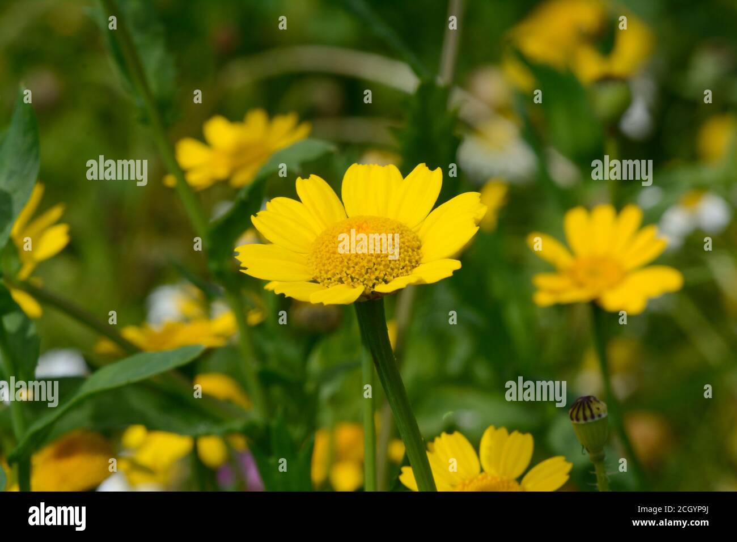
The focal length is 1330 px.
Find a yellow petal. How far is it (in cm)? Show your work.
Pixel: (642, 288)
Endpoints: (602, 306), (680, 272)
Span in the image = sqrt((680 - 602)^2 + (306 - 272)^2) = 85 px
Physical span ≈ 2.0 cm
Depth = focal length * physical span / span in the image = 1330 * 2.0 / 85 = 31.3 cm
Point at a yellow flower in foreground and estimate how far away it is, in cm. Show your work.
Pixel: (361, 234)
Endpoints: (238, 259), (483, 212)
Span in the image = sqrt((483 - 238)^2 + (259 - 212)^2) = 249 px
Physical span ≈ 4.4 cm
Depth = focal length * physical span / span in the image = 1330 * 4.4 / 249 = 23.5 cm
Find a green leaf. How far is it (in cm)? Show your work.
Pixel: (107, 382)
Endpoints: (8, 456), (201, 346)
Span in the image = sqrt((201 - 8)^2 + (456 - 346)^2) = 222 px
Physical span ≈ 4.3 cm
Depth = focal length * physical span / span in the image = 1330 * 4.3 / 222 = 25.8 cm
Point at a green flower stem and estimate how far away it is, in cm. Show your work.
Pixel: (393, 388)
Endpoints: (364, 301), (429, 490)
Span in the image = sqrt((429 - 364)^2 + (490 - 301)^2) = 200 px
Physical span ≈ 3.4 cm
Depth = focal length * physical span / span in the image = 1330 * 3.4 / 200 = 22.6 cm
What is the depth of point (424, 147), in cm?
29.8
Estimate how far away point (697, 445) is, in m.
0.412
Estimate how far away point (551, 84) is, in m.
0.360
